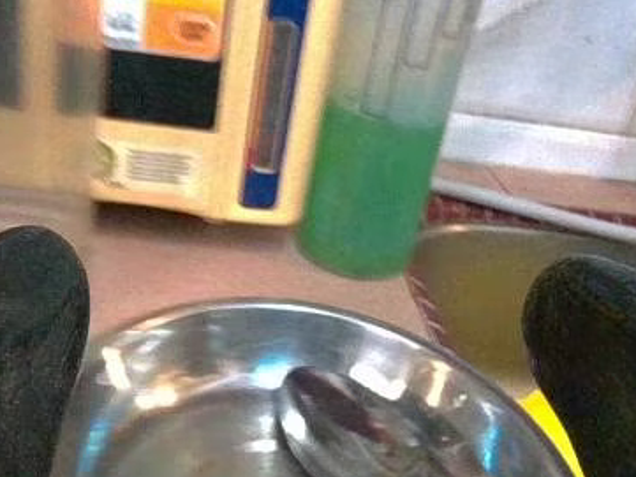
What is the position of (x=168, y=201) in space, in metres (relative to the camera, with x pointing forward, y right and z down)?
(0.324, -0.070, -0.017)

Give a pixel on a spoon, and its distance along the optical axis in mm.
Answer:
(354,444), 234 mm

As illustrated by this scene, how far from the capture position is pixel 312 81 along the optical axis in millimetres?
308

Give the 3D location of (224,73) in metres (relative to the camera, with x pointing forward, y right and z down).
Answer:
(0.300, -0.040, -0.071)

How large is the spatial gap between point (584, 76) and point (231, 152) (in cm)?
31.1

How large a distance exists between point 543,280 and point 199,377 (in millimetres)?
160

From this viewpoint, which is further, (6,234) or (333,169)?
(333,169)

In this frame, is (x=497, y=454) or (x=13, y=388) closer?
(x=13, y=388)

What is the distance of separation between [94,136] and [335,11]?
0.11 meters

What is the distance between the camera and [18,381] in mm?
69

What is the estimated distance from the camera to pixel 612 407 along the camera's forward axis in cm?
8.3

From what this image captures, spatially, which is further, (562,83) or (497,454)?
(562,83)

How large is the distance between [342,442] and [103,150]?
16.7 centimetres

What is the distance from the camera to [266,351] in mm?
252

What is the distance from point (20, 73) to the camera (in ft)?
0.76

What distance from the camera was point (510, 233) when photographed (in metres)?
0.46

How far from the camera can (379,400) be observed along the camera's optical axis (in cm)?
24.8

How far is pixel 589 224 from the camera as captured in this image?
1.547 feet
